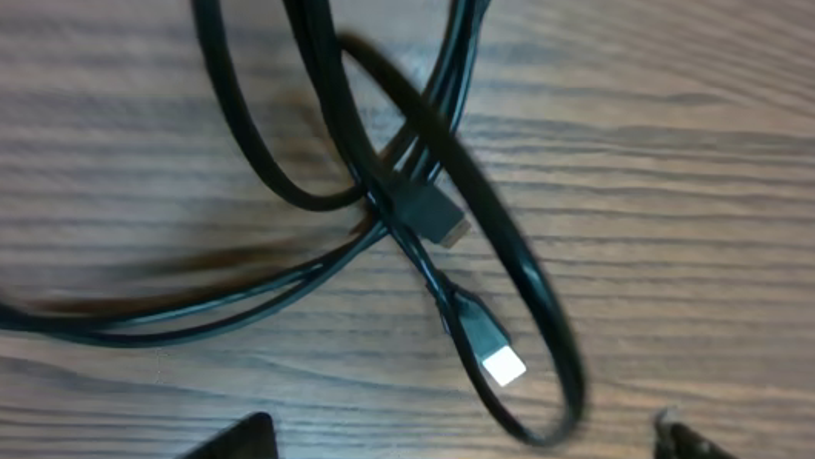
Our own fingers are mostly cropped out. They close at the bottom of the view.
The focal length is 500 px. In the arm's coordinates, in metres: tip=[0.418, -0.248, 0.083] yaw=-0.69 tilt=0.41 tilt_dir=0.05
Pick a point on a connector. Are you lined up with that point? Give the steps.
Connector: at (489, 338)
Where the gripper would land: (393, 317)
Offset right in the image ≈ 0.035 m
Offset up in the image ≈ -0.009 m
Image right, in the arm's axes = (cos(yaw), sin(yaw)) = (cos(-0.69), sin(-0.69)) = (0.771, -0.637)
Image up, in the arm's axes = (-sin(yaw), cos(yaw)) = (0.637, 0.771)
Move = offset right × image right + offset up × image up = 0.035 × (0.771, -0.637) + (-0.009) × (0.637, 0.771) = (0.021, -0.029) m
Goal = tip + move = (0.418, -0.248) + (0.021, -0.029) = (0.439, -0.277) m
Length of the move = √(0.021² + (-0.029)²) = 0.036 m
Lined up (within 0.02 m)? 0.036 ≥ 0.02, so no
